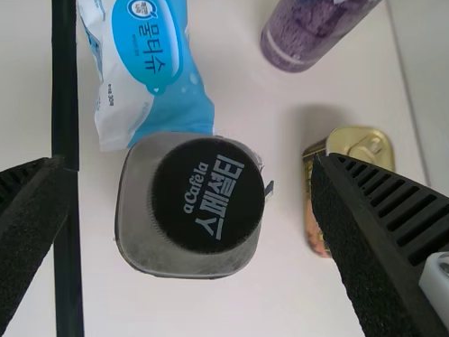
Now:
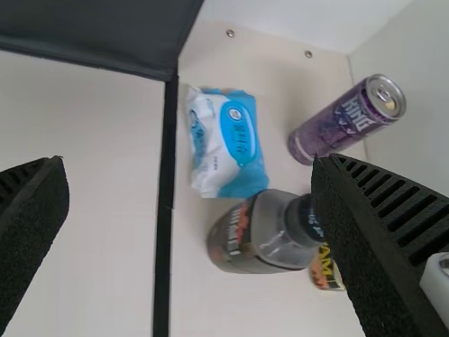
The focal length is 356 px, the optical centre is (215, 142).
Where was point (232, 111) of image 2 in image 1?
[136, 4]
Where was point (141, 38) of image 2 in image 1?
out of view
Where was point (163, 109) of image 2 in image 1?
[52, 23]
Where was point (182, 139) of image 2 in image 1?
[86, 63]
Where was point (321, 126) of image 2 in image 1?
[294, 0]
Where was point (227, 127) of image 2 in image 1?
[126, 32]
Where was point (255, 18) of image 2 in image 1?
out of view
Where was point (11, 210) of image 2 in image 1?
on the gripper
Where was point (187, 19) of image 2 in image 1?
out of view
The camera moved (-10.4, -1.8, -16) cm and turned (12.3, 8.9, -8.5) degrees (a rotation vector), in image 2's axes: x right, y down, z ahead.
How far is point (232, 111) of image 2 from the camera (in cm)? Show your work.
In image 1: (136, 4)
Lens distortion: small
Without the rotation = (136, 4) rotated by (-12.3, -8.9, 8.5) degrees = (98, 69)
Disparity in x = 98 - 232 = -134 px
Pixels from centre = 98 - 215 = -117 px
Depth = (focal length × move right - pixels from centre × move ahead) / disparity = (356 × (-10.4) - (-117) × (-16)) / (-134) = (-3702.4 - 1872) / (-134) = -5574.4 / (-134) = 41.6 cm
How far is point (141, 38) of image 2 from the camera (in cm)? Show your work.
In image 1: out of view, so can't triangulate
Depth by eye ≈ 39.5 cm
